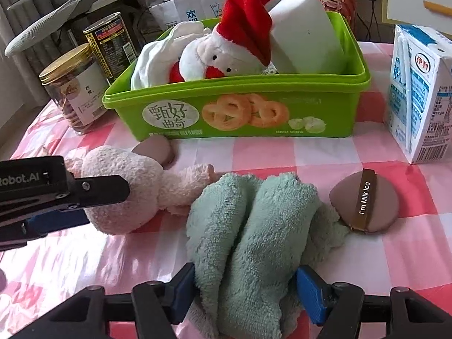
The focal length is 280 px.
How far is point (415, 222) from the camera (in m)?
0.175
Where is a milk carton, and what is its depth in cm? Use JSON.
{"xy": [442, 71], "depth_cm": 13.3}
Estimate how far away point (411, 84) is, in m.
0.175
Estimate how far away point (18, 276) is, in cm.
20.7
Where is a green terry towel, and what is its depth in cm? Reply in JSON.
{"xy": [251, 230], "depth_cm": 13.1}
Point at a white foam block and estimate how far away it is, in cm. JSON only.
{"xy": [304, 42], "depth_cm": 20.7}
